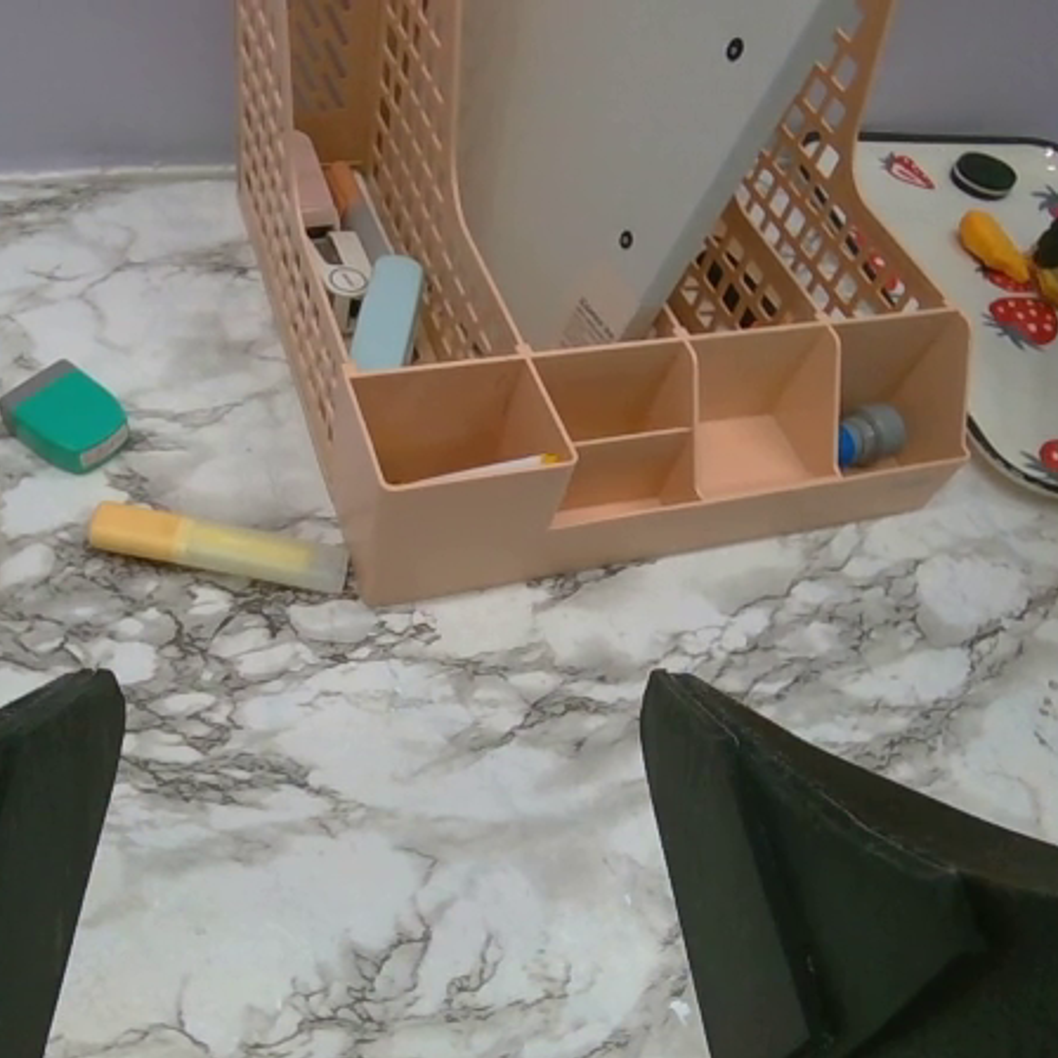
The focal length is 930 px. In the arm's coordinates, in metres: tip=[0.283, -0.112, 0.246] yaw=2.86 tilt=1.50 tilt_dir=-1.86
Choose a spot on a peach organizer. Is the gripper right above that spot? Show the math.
Peach organizer: pixel (693, 435)
Where the gripper would land: (321, 1003)
Error right in the picture ≈ 0.156 m
Error up in the picture ≈ 0.238 m
Picture right, in the arm's axes = (cos(yaw), sin(yaw)) = (cos(2.86), sin(2.86)) = (-0.961, 0.278)
Picture up, in the arm's axes = (-sin(yaw), cos(yaw)) = (-0.278, -0.961)
Move = error right * picture right + error up * picture up = 0.156 * (-0.961, 0.278) + 0.238 * (-0.278, -0.961) = (-0.216, -0.185) m
Goal = tip + move = (0.283, -0.112) + (-0.216, -0.185) = (0.067, -0.297) m
Length of the move = sqrt((-0.216)^2 + (-0.185)^2) = 0.284 m
Lined up (within 0.02 m)? 0.284 >= 0.02, so no
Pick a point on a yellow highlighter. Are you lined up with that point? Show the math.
Yellow highlighter: pixel (147, 532)
Where the gripper would land: (321, 1003)
Error right in the picture ≈ -0.091 m
Error up in the picture ≈ 0.190 m
Picture right, in the arm's axes = (cos(yaw), sin(yaw)) = (cos(2.86), sin(2.86)) = (-0.961, 0.278)
Picture up, in the arm's axes = (-sin(yaw), cos(yaw)) = (-0.278, -0.961)
Move = error right * picture right + error up * picture up = -0.091 * (-0.961, 0.278) + 0.190 * (-0.278, -0.961) = (0.035, -0.208) m
Goal = tip + move = (0.283, -0.112) + (0.035, -0.208) = (0.318, -0.320) m
Length of the move = sqrt(0.035^2 + (-0.208)^2) = 0.211 m
Lined up (within 0.02 m)? 0.211 >= 0.02, so no
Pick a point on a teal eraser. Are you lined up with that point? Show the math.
Teal eraser: pixel (60, 412)
Where the gripper would land: (321, 1003)
Error right in the picture ≈ -0.144 m
Error up in the picture ≈ 0.256 m
Picture right, in the arm's axes = (cos(yaw), sin(yaw)) = (cos(2.86), sin(2.86)) = (-0.961, 0.278)
Picture up, in the arm's axes = (-sin(yaw), cos(yaw)) = (-0.278, -0.961)
Move = error right * picture right + error up * picture up = -0.144 * (-0.961, 0.278) + 0.256 * (-0.278, -0.961) = (0.067, -0.286) m
Goal = tip + move = (0.283, -0.112) + (0.067, -0.286) = (0.350, -0.398) m
Length of the move = sqrt(0.067^2 + (-0.286)^2) = 0.294 m
Lined up (within 0.02 m)? 0.294 >= 0.02, so no
